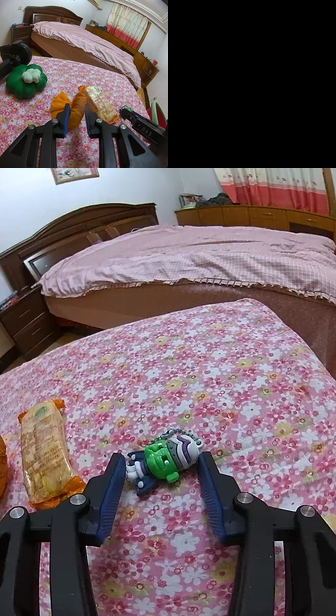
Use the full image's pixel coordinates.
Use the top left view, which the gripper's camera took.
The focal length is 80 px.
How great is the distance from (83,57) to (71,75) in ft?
2.099

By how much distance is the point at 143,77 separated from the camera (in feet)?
6.720

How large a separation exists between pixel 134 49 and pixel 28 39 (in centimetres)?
318.6

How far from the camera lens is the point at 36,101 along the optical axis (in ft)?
0.408

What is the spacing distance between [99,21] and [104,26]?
0.493 m

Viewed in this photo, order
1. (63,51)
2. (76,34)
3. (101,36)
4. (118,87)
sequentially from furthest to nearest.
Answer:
(101,36) > (76,34) > (63,51) > (118,87)

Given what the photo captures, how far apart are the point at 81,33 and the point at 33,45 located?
1.015m

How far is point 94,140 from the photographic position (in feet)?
0.366

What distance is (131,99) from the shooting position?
0.779 ft

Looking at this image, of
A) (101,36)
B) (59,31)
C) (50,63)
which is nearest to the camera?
(50,63)

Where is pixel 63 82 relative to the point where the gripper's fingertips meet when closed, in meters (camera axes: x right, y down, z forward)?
(-0.040, -0.040, 0.053)

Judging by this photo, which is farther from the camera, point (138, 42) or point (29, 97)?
point (138, 42)

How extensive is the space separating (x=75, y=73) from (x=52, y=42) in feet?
3.182

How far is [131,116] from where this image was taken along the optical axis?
135 millimetres

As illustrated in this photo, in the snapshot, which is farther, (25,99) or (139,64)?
(139,64)

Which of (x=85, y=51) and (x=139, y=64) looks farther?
(x=139, y=64)

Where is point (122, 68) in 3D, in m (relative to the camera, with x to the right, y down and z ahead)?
(0.380, -0.152, 0.701)

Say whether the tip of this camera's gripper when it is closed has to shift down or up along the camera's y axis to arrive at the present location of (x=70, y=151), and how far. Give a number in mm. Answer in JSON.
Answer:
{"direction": "down", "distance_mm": 63}

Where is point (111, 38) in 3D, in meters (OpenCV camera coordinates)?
(1.086, -1.736, 2.546)

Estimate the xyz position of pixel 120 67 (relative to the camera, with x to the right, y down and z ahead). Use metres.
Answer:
(0.352, -0.160, 0.702)

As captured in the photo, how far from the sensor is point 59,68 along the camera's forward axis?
21.7 centimetres

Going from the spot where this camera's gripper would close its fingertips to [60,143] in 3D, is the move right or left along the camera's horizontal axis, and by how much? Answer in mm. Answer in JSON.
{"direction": "left", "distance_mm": 24}

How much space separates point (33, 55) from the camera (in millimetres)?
1121

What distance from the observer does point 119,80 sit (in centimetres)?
30.3

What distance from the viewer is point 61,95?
135 millimetres

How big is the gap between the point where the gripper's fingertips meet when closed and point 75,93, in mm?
46

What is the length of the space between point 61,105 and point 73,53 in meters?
0.815
